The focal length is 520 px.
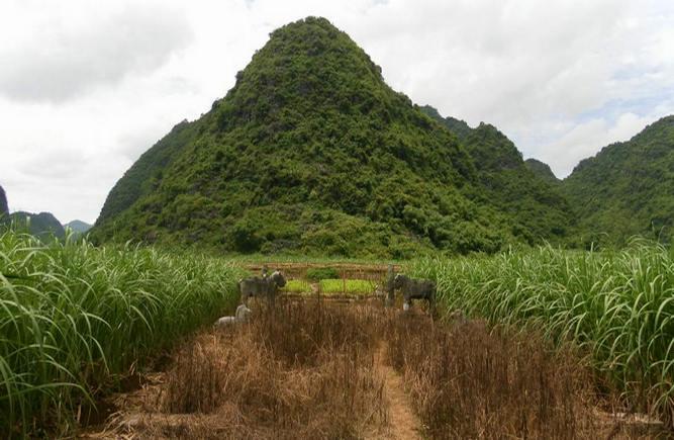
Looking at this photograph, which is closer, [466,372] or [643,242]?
[466,372]

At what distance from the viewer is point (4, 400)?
98.7 inches

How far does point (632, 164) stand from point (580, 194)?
600cm

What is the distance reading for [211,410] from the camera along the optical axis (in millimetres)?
3336

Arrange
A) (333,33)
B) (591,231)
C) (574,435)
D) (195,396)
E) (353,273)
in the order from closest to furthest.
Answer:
1. (574,435)
2. (195,396)
3. (353,273)
4. (591,231)
5. (333,33)

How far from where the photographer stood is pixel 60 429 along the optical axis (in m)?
2.79

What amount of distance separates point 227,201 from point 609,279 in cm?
3251

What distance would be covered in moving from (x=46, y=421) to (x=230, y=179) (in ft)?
116

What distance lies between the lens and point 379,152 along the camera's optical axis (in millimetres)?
39656

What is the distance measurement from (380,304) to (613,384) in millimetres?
5560

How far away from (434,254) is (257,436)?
26.3 metres

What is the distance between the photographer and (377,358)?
5.23 metres

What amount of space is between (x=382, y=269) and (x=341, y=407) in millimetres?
14720

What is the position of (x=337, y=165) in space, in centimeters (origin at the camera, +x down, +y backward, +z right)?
(-393, -3756, 0)

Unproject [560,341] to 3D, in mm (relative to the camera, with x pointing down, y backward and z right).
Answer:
(994, -4277, 1830)

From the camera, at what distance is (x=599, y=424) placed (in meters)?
2.94

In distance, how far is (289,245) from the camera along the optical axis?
30.2 m

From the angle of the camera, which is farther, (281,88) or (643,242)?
(281,88)

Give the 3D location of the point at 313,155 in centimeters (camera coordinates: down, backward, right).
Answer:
(-474, -3828, -170)

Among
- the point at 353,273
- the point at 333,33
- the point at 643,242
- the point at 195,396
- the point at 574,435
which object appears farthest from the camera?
the point at 333,33

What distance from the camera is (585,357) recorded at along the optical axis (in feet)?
12.5

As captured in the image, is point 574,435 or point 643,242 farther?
point 643,242

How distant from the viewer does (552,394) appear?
3.26 metres
